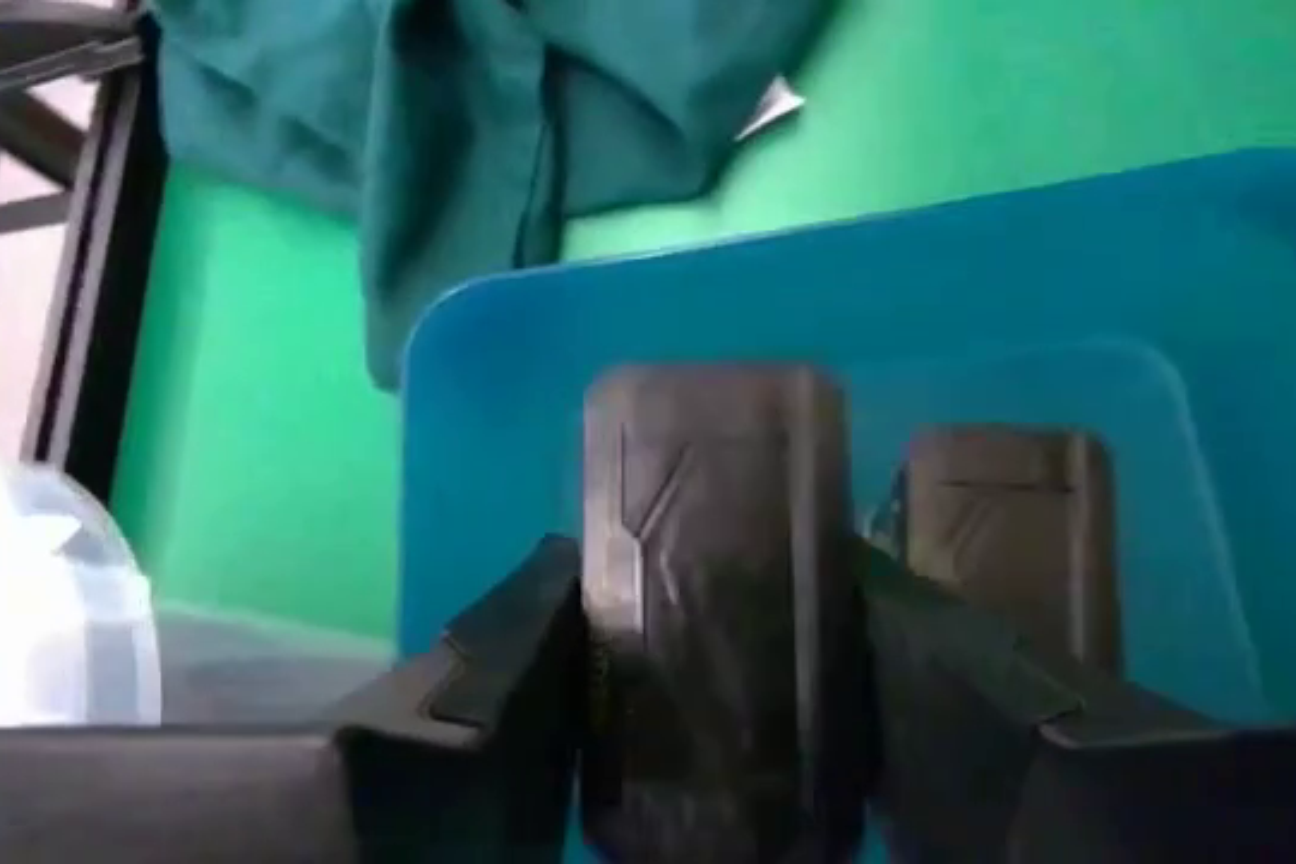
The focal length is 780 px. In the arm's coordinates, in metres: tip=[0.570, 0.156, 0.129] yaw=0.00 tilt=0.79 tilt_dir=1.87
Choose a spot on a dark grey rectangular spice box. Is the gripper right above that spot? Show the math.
Dark grey rectangular spice box: pixel (716, 577)
Going straight down, the gripper lands at: (700, 574)
Error right in the picture: about 0.006 m
Error up in the picture: about -0.005 m
Picture right, in the arm's axes = (cos(yaw), sin(yaw)) = (cos(0.00), sin(0.00)) = (1.000, 0.000)
Picture up, in the arm's axes = (-sin(yaw), cos(yaw)) = (0.000, 1.000)
Move = error right * picture right + error up * picture up = 0.006 * (1.000, 0.000) + (-0.005) * (0.000, 1.000) = (0.006, -0.005) m
Target = tip + move = (0.570, 0.156) + (0.006, -0.005) = (0.576, 0.151) m
Distance to move = sqrt(0.006^2 + (-0.005)^2) = 0.008 m
Lined up (within 0.02 m)? 0.008 < 0.02, so yes
